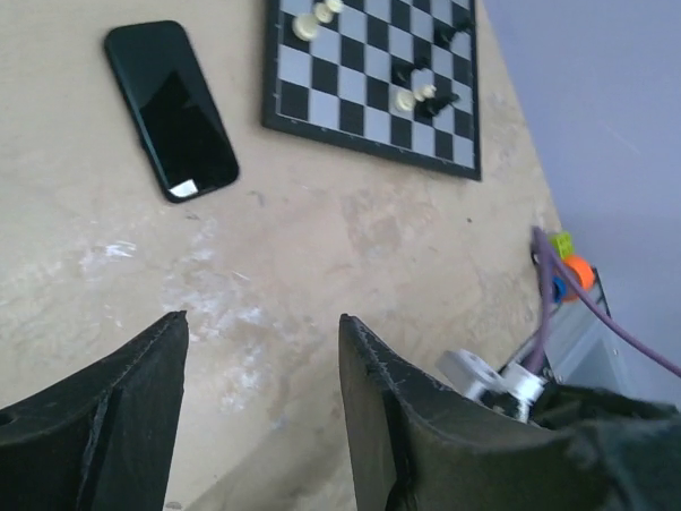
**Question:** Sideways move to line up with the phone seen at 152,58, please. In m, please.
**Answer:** For the phone seen at 152,58: 0.105 m to the left.

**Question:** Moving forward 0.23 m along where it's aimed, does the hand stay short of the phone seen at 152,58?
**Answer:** Yes.

